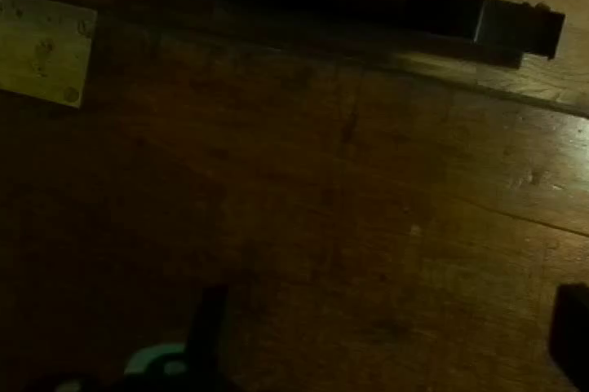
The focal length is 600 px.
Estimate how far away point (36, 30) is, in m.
0.410
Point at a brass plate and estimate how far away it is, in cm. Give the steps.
Pixel: (36, 44)
Endpoints: (25, 93), (45, 0)
Size in pixels = sqrt((45 - 25)**2 + (93 - 0)**2) = 95 px
True size ~ 6.5 cm
Depth = focal length * true size / size in pixels = 600 * 6.5 / 95 = 41.1 cm
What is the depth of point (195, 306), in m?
0.418
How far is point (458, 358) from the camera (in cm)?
40.3
